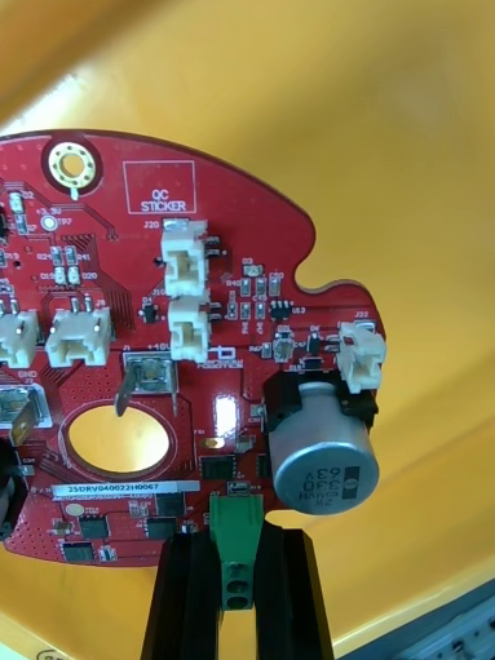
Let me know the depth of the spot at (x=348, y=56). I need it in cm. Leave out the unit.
19
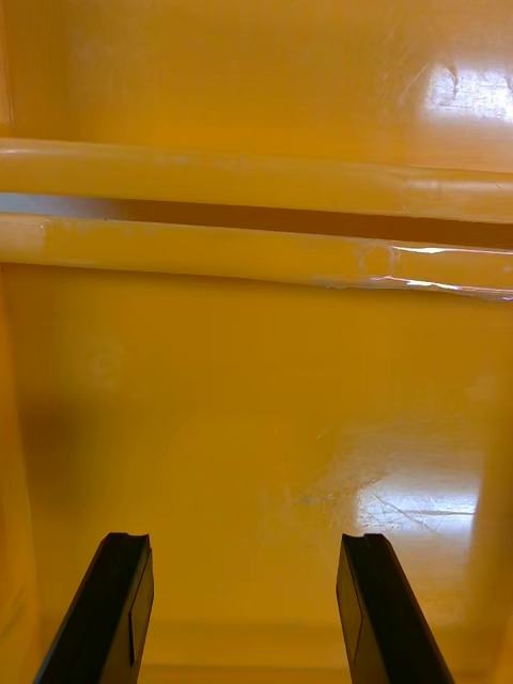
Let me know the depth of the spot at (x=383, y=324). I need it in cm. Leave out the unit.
21
